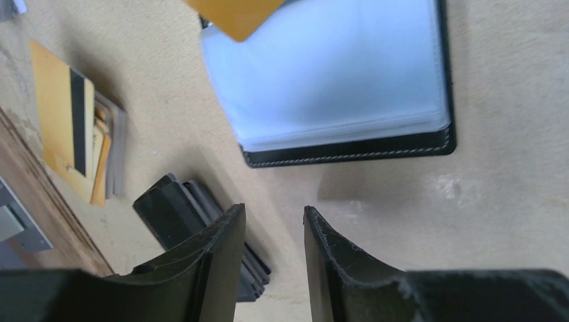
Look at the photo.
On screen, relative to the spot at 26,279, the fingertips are higher.
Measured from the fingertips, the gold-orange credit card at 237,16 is 90 millimetres away.
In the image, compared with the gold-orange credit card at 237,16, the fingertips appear lower.
